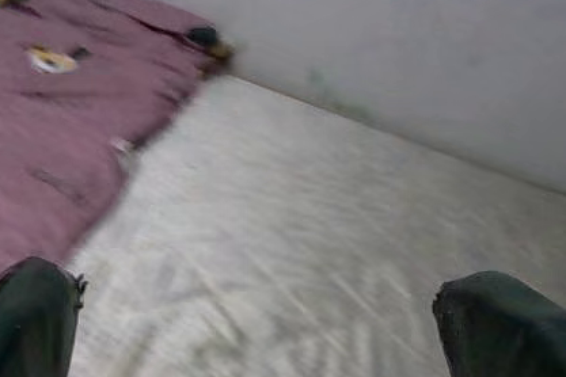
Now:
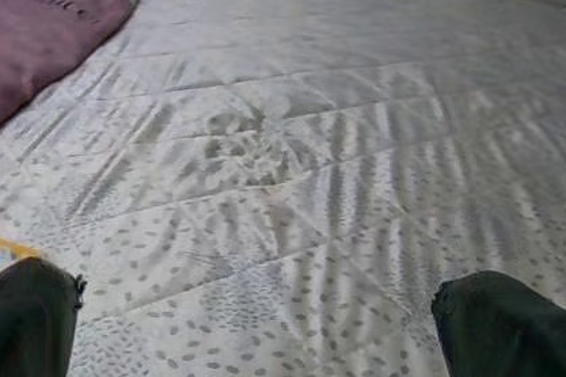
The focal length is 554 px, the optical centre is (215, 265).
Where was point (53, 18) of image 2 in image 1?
[47, 205]
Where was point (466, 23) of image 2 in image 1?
[448, 208]
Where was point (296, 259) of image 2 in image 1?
out of view
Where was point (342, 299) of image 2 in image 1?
out of view
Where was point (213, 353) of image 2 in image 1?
out of view
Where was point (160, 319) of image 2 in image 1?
out of view
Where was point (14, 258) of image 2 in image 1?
out of view
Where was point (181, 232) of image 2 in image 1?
out of view
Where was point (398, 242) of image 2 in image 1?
out of view
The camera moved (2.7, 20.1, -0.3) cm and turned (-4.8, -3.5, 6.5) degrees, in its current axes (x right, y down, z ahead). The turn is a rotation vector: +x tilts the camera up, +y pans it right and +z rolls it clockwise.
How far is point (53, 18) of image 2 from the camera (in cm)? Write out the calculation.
Match in image 1: (47, 205)
Lens distortion: small
With the camera's turn undone = (47, 205) rotated by (4.8, 3.5, -6.5) degrees = (73, 177)
Disparity in y = 177 - 18 = 159 px
Pixels from centre = 177 - 265 = -88 px
Depth = (focal length * move down - pixels from centre * move ahead) / disparity = (554 * 20.1 - (-88) * (-0.3)) / 159 = (11135.4 - 26.4) / 159 = 11109 / 159 = 69.9 cm
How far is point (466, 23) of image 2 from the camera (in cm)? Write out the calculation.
Match in image 1: (448, 208)
Lens distortion: small
With the camera's turn undone = (448, 208) rotated by (4.8, 3.5, -6.5) degrees = (482, 129)
Disparity in y = 129 - 23 = 106 px
Pixels from centre = 129 - 265 = -136 px
Depth = (focal length * move down - pixels from centre * move ahead) / disparity = (554 * 20.1 - (-136) * (-0.3)) / 106 = (11135.4 - 40.8) / 106 = 11094.6 / 106 = 104.7 cm
